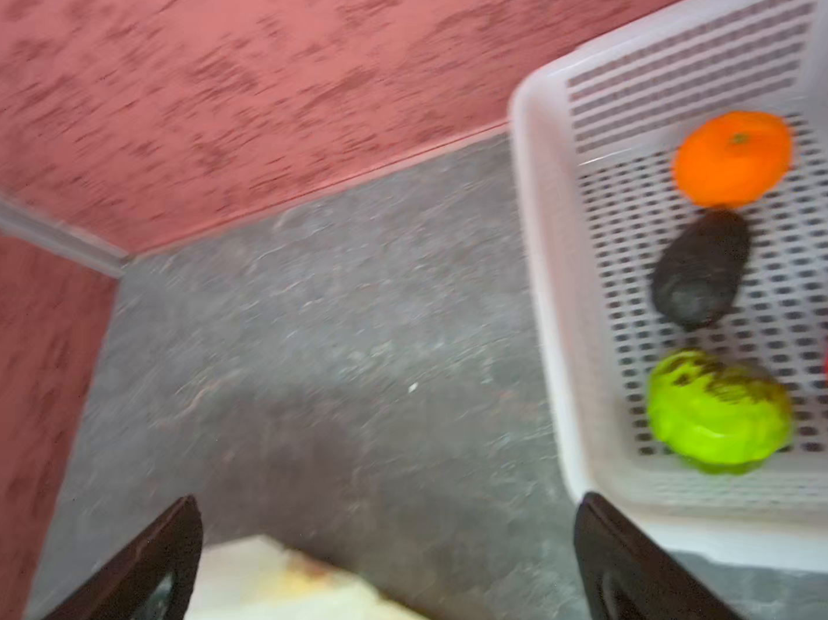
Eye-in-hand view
What's the physical length of the dark avocado at pixel column 697, row 273? A rough figure will do.
9 cm
Quick one: depth of the dark avocado at pixel column 697, row 273? A rough figure will do.
29 cm
What's the camera depth reading for the white perforated basket at pixel column 817, row 40? A rough figure will do.
30 cm
